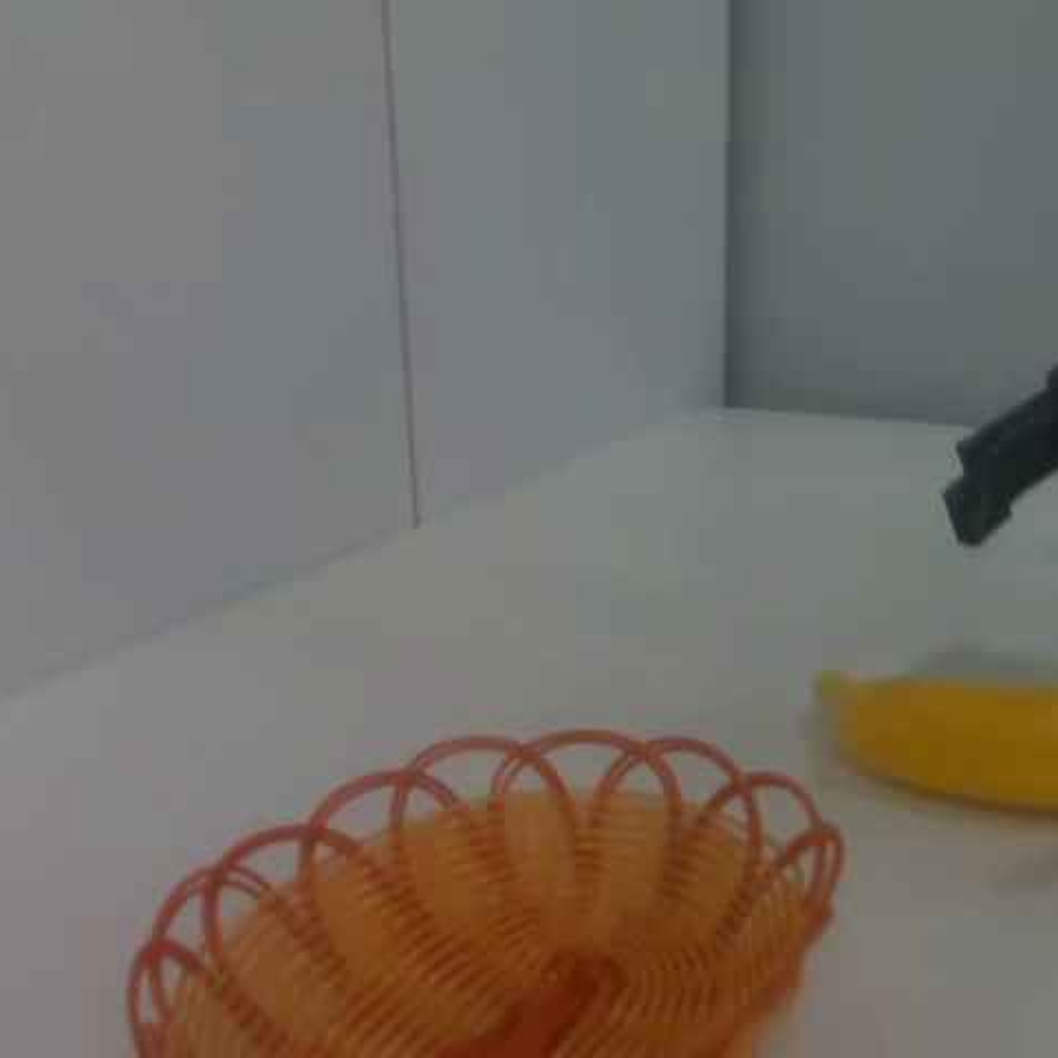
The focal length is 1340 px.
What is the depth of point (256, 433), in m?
0.616
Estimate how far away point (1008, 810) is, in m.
0.404
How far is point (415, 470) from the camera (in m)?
0.712
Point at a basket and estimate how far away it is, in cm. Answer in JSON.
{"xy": [519, 904], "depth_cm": 34.6}
